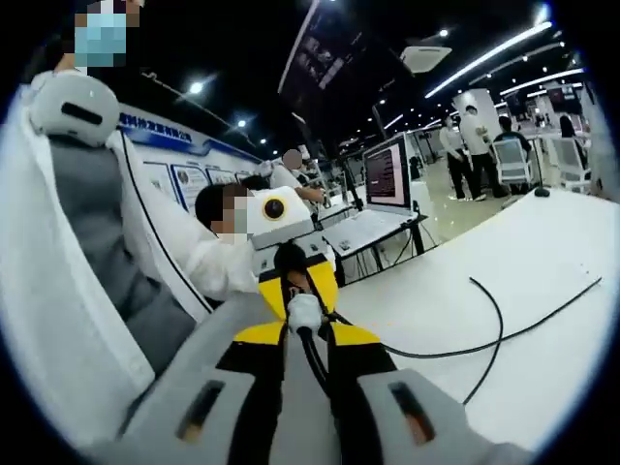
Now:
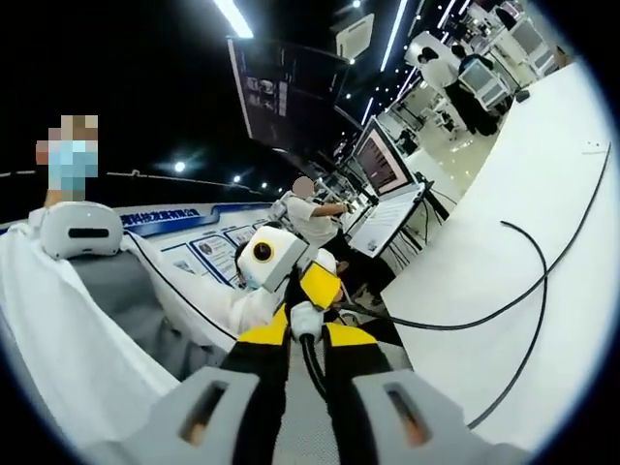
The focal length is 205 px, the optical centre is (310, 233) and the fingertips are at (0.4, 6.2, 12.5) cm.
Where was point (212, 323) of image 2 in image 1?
[171, 255]
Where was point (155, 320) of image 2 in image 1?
[111, 235]
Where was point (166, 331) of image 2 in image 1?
[118, 252]
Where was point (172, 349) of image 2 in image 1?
[120, 273]
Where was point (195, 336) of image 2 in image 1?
[143, 264]
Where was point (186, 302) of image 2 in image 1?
[149, 225]
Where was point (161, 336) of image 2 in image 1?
[112, 256]
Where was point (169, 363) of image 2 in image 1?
[113, 289]
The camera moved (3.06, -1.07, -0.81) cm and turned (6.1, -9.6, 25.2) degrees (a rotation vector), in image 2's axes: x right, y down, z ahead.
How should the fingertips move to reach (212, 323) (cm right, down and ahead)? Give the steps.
In image 1: (171, 255)
Lens distortion: too large to triangulate
Depth by eye ≈ 27.8 cm
Right of the camera ≈ -15.6 cm
Down from the camera ≈ 14.3 cm
From the fingertips = (right, down, depth) − fingertips = (-15.6, 14.3, 27.8) − (0.4, 6.2, 12.5) = (-16.0, 8.1, 15.3) cm
If I closed now, would that point be between the fingertips? no
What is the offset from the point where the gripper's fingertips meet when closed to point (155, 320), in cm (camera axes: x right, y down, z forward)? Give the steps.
In image 1: (111, 235)
Lens distortion: too large to triangulate
Depth by eye ≈ 20.4 cm
Right of the camera ≈ -21.5 cm
Down from the camera ≈ 12.0 cm
From the fingertips = (right, down, depth) − fingertips = (-21.5, 12.0, 20.4) − (0.4, 6.2, 12.5) = (-21.9, 5.8, 7.9) cm
If I closed now, would that point be between the fingertips? no
